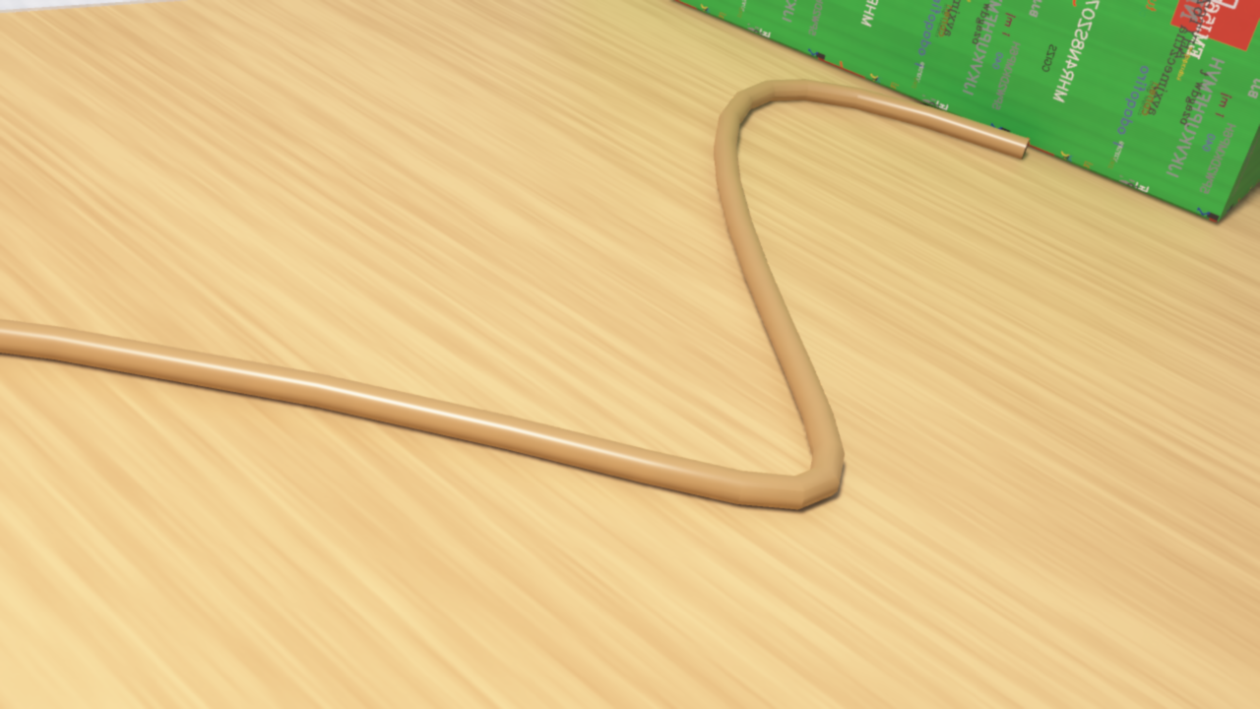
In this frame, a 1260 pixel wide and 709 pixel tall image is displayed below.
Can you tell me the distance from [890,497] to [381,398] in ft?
0.280

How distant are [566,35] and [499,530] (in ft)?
0.681

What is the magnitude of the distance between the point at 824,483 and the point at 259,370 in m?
0.093

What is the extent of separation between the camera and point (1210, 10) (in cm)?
35.1

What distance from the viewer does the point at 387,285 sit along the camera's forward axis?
0.281m

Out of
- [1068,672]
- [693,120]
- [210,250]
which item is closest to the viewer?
[1068,672]

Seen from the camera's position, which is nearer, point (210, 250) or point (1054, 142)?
point (210, 250)

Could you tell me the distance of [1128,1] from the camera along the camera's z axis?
0.361m

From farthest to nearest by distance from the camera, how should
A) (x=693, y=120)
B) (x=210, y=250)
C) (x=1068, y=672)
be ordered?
(x=693, y=120)
(x=210, y=250)
(x=1068, y=672)

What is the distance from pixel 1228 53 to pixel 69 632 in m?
0.284

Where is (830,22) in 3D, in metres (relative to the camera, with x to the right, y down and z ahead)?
(0.054, -0.090, 0.410)

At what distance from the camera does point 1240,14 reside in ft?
1.139

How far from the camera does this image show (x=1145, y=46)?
362 mm

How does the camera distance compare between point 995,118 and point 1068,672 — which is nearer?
point 1068,672

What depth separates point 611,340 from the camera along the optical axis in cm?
27.8

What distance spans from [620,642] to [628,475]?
1.42 inches

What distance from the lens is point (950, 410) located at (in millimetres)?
277

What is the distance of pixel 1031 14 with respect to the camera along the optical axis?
1.234 ft

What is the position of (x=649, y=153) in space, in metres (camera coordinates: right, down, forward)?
(0.004, -0.047, 0.349)

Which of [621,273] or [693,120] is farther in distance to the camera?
[693,120]

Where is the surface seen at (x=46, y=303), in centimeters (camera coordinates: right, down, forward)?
(-9.9, -0.9, 25.7)

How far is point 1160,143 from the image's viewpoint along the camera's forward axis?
0.369 m
